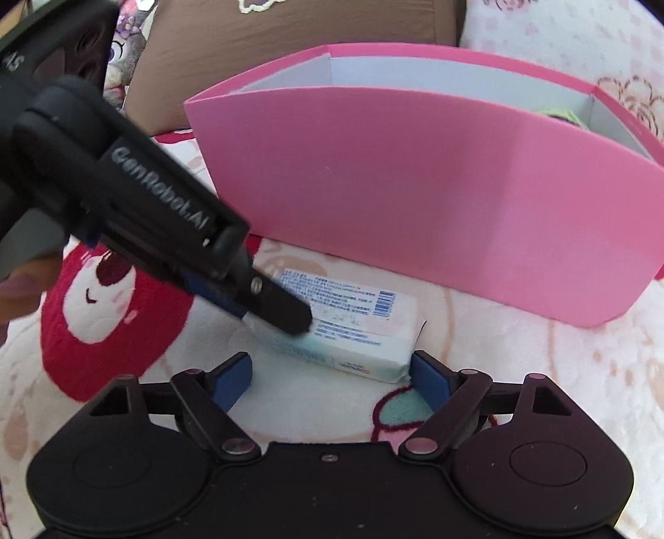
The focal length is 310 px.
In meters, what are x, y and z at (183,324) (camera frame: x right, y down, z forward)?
(-0.092, 0.023, 0.180)

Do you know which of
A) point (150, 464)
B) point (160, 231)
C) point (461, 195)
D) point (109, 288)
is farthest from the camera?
point (109, 288)

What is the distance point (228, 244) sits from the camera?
87mm

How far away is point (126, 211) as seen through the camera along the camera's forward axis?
2.62 inches

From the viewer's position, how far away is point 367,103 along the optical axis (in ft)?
0.370

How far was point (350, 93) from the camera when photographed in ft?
0.370

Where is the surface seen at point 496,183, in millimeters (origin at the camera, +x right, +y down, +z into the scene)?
(71, -44, 111)

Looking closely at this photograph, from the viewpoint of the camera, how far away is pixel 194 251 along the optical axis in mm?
80

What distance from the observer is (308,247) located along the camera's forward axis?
8.21 inches

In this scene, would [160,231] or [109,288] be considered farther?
[109,288]

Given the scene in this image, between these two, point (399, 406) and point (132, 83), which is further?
point (132, 83)

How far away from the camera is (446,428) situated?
0.201ft

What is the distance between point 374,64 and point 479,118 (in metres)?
0.231

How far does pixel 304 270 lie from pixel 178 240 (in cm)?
12.5

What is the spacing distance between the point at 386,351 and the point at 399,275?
0.225 feet

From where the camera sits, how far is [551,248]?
0.383ft

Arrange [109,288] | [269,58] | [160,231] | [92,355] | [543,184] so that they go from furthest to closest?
[269,58] → [109,288] → [92,355] → [543,184] → [160,231]

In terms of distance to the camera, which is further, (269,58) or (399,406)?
(269,58)

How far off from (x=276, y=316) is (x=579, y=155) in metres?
0.142

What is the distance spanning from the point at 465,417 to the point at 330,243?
0.146 m

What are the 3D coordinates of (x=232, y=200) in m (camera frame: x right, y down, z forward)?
(-0.070, -0.063, 0.211)

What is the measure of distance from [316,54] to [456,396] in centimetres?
32.1

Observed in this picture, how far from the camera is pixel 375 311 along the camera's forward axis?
0.453 ft
